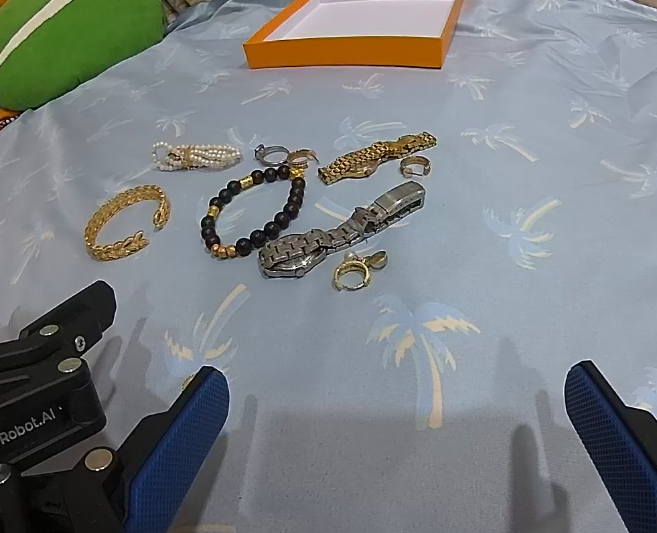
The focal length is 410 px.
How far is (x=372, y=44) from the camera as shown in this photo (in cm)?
33.9

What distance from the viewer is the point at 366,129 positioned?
271 millimetres

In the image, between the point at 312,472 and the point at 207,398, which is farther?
the point at 312,472

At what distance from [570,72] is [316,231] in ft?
1.001

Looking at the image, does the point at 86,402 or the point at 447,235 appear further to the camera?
the point at 447,235

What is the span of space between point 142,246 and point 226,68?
0.283 m

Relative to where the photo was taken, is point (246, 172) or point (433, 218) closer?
point (433, 218)

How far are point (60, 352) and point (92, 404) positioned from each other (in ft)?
0.079

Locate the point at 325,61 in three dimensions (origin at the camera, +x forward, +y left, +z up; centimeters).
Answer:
(36.9, 0.9, 19.8)

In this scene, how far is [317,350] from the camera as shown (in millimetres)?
157

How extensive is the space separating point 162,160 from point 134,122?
125 mm

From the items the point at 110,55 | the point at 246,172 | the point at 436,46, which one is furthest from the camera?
the point at 110,55

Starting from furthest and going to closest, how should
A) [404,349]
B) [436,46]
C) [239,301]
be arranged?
[436,46]
[239,301]
[404,349]

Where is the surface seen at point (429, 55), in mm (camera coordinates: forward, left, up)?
(328, -85, 189)

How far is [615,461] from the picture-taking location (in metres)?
0.069

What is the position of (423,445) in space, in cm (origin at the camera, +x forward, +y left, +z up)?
(12.5, -2.9, -5.9)

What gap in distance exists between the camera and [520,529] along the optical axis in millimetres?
98

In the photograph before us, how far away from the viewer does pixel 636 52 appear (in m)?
0.312

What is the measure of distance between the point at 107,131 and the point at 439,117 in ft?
1.017

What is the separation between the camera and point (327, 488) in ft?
0.393

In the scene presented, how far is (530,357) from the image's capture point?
0.453ft

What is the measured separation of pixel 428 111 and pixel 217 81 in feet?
0.752

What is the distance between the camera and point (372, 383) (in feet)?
0.472
